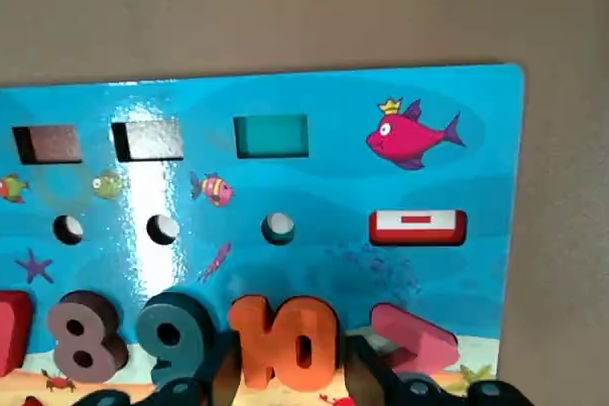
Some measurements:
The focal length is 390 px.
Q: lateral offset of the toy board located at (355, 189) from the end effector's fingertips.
Right: 0.021 m.
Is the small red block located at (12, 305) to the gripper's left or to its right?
Left.
